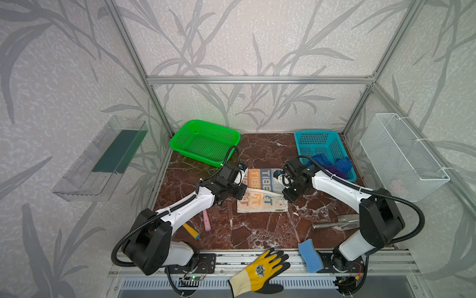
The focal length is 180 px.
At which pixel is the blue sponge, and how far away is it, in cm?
(314, 262), 72.4 cm
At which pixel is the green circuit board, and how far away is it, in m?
(189, 278), 0.717 m
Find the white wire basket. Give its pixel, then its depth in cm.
(414, 175), 61.7 cm
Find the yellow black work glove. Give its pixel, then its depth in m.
(257, 278), 0.701 m
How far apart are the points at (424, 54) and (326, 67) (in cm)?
37.1
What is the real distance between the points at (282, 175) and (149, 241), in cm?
54.0
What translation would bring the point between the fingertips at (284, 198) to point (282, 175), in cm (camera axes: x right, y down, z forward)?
-2.3, -12.0, -6.8
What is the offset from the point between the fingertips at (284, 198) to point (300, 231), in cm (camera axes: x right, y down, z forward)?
6.5, 14.4, -3.6
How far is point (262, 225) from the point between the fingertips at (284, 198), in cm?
16.3
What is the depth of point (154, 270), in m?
0.438
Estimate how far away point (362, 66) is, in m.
0.940
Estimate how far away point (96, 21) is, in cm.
68.0
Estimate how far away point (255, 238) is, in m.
0.820
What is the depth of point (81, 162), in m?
0.621
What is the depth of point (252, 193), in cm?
89.3
